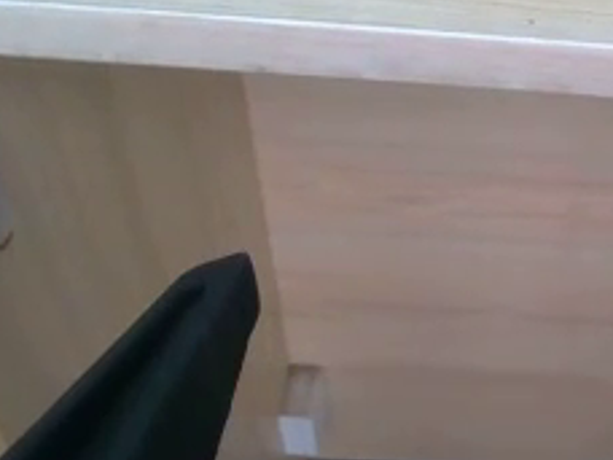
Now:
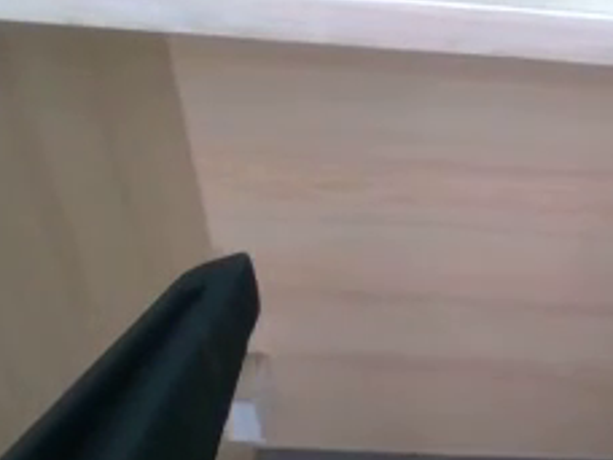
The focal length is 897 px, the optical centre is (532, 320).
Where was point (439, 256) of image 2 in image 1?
[505, 270]
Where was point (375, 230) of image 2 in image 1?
[441, 243]
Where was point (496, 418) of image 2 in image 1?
[553, 430]
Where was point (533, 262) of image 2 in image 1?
[600, 275]
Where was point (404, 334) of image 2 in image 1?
[465, 348]
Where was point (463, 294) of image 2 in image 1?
[527, 307]
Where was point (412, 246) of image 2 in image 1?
[478, 259]
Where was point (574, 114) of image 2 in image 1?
out of view
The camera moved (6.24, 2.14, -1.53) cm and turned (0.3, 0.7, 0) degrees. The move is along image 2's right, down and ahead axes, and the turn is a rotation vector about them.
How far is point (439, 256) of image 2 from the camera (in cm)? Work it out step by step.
Same point in image 1: (505, 270)
Lens distortion: small
Without the rotation = (505, 270) rotated by (-0.3, -0.7, 0) degrees = (494, 275)
Parallax in x = 494 - 439 = 55 px
Pixels from centre = 494 - 532 = -38 px
Depth = (focal length * move right - pixels from centre * move ahead) / parallax = (897 * 6.24 - (-38) * (-1.53)) / 55 = (5597.28 - 58.14) / 55 = 5539.14 / 55 = 100.7 cm
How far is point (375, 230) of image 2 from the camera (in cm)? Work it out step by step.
Same point in image 1: (441, 243)
Lens distortion: small
Without the rotation = (441, 243) rotated by (-0.3, -0.7, 0) degrees = (430, 248)
Parallax in x = 430 - 375 = 55 px
Pixels from centre = 430 - 532 = -102 px
Depth = (focal length * move right - pixels from centre * move ahead) / parallax = (897 * 6.24 - (-102) * (-1.53)) / 55 = (5597.28 - 156.06) / 55 = 5441.22 / 55 = 98.9 cm
